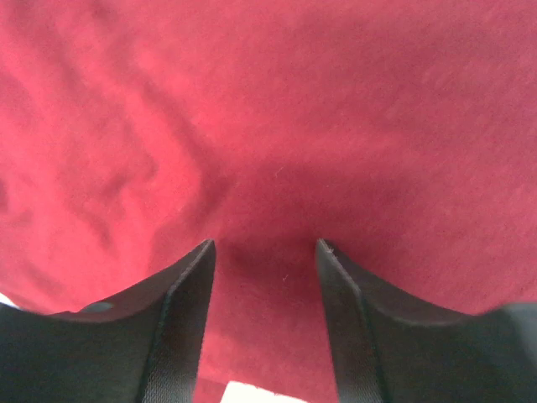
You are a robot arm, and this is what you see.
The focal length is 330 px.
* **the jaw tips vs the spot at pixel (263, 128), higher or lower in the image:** lower
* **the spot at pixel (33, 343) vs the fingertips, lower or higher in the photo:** lower
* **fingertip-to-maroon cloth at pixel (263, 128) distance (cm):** 5.3
